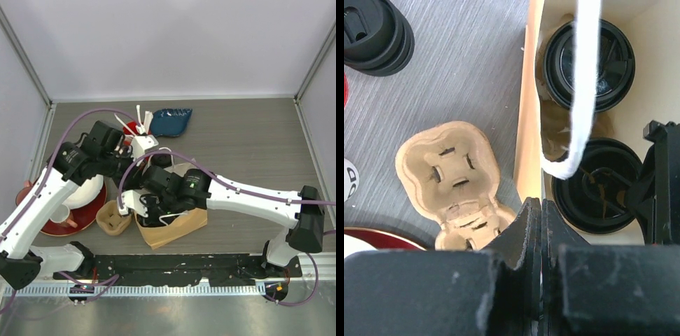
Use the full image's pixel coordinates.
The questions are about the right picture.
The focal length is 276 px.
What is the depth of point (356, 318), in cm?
2.9
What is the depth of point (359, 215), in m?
0.362
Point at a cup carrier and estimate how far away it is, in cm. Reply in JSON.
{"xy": [455, 178], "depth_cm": 35.6}
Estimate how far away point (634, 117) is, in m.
0.312
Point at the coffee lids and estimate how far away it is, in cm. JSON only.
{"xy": [619, 59], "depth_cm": 26.7}
